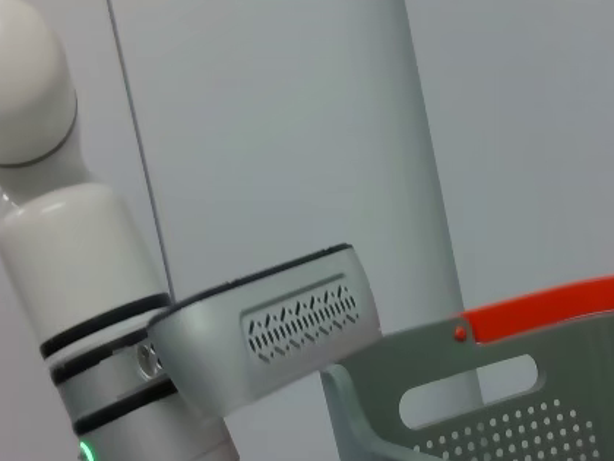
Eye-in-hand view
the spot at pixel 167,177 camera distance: 33.5 in
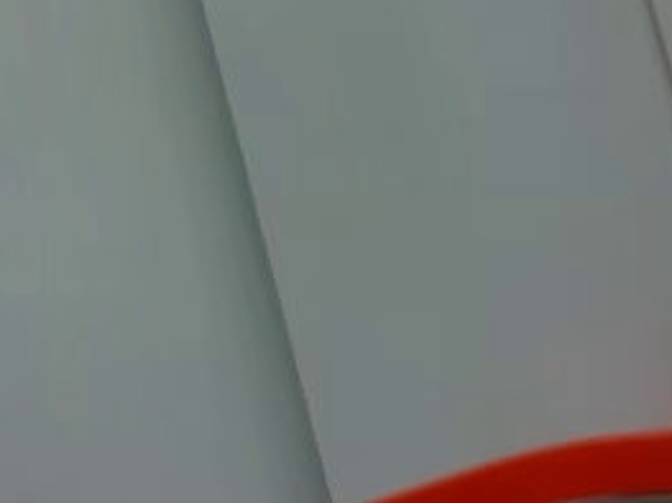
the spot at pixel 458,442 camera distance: 31.4 in
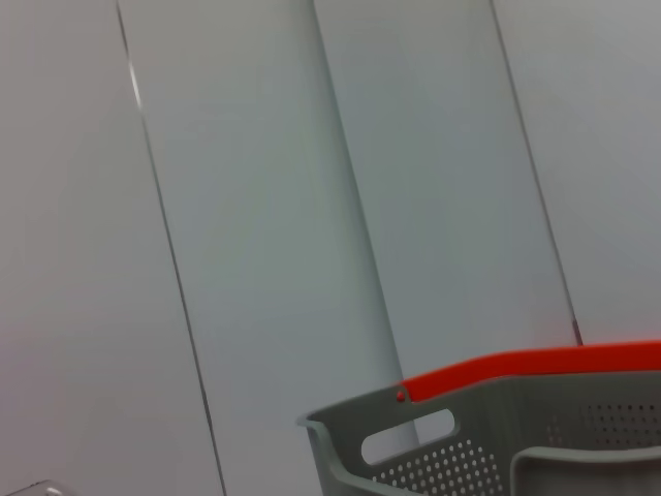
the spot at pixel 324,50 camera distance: 37.0 in
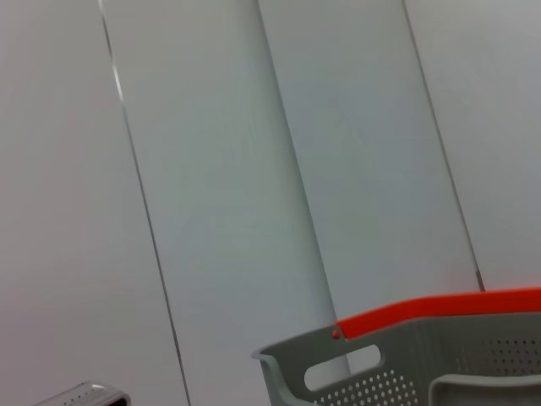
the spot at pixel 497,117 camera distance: 21.3 in
